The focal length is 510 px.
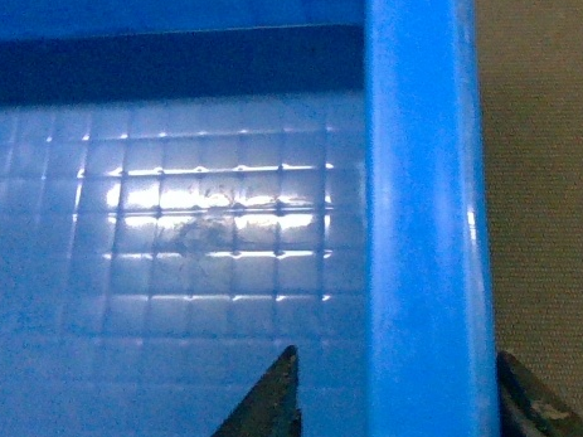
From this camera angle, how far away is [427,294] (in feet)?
0.229

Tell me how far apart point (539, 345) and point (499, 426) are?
0.167m

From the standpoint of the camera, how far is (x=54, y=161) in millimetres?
277

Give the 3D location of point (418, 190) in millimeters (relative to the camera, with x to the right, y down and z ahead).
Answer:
(18, -4, 71)

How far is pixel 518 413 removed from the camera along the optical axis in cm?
7.1

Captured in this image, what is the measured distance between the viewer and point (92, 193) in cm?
26.7

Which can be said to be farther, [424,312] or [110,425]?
[110,425]

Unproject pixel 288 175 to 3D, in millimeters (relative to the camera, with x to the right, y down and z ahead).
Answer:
(-1, -21, 247)

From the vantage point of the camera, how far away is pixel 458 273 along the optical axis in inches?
2.73

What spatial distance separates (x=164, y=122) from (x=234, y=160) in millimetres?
45

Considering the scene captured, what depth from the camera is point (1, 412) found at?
0.794ft

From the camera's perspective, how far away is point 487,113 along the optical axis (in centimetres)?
25.9

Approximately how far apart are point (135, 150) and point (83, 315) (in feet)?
0.282

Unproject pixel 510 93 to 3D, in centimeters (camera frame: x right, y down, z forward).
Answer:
(11.7, -6.7, 26.1)

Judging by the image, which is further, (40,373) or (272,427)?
(40,373)

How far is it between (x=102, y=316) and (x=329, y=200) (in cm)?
12.0

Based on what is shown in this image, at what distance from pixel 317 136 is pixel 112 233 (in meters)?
0.112

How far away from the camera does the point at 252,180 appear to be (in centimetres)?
25.1

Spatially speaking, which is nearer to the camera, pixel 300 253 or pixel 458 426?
pixel 458 426

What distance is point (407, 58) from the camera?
77mm

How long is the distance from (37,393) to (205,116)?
154 millimetres
